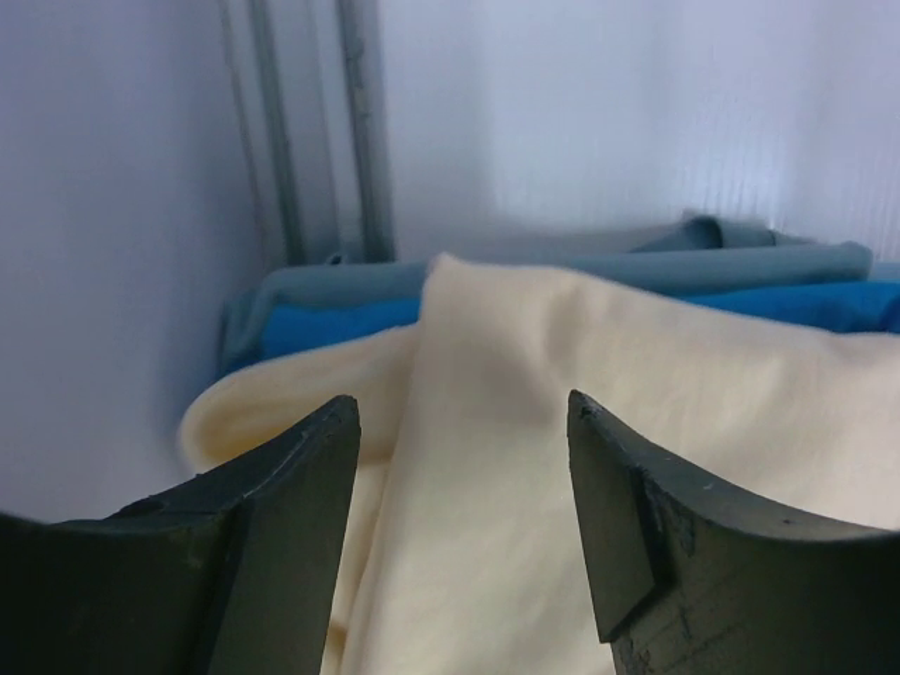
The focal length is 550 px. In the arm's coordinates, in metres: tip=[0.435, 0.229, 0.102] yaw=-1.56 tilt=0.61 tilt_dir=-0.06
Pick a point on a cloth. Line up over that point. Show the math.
Cloth: at (861, 305)
Going straight down, the gripper lands at: (458, 389)
Offset right in the picture ≈ 0.131 m
Offset up in the picture ≈ 0.020 m
Picture right, in the arm's axes = (cos(yaw), sin(yaw)) = (cos(-1.56), sin(-1.56)) = (0.011, -1.000)
Picture up, in the arm's axes = (-sin(yaw), cos(yaw)) = (1.000, 0.011)
Move = offset right × picture right + offset up × picture up = 0.131 × (0.011, -1.000) + 0.020 × (1.000, 0.011) = (0.021, -0.131) m
Goal = tip + move = (0.435, 0.229) + (0.021, -0.131) = (0.456, 0.098) m
Distance to move = √(0.021² + (-0.131)²) = 0.133 m
Lined up before moving (within 0.02 m)? 0.133 ≥ 0.02, so no
